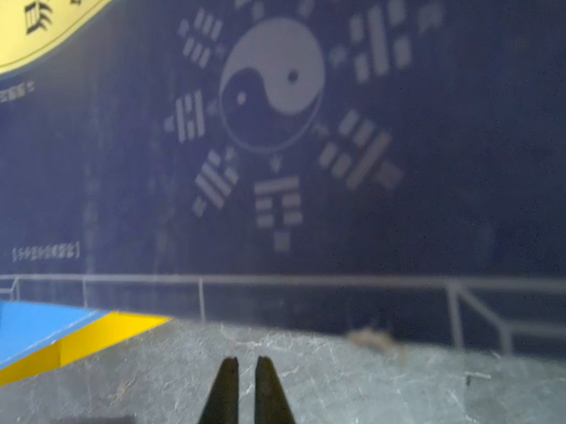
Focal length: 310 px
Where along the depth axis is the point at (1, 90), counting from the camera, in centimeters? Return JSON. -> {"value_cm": 12.1}
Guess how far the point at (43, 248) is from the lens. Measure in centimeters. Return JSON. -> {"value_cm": 11.8}
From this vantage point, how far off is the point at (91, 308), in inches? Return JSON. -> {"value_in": 4.3}
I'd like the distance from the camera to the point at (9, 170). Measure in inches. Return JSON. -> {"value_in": 4.8}
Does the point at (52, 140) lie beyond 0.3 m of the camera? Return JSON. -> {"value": false}
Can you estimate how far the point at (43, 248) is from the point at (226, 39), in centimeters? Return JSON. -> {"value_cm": 11.1}
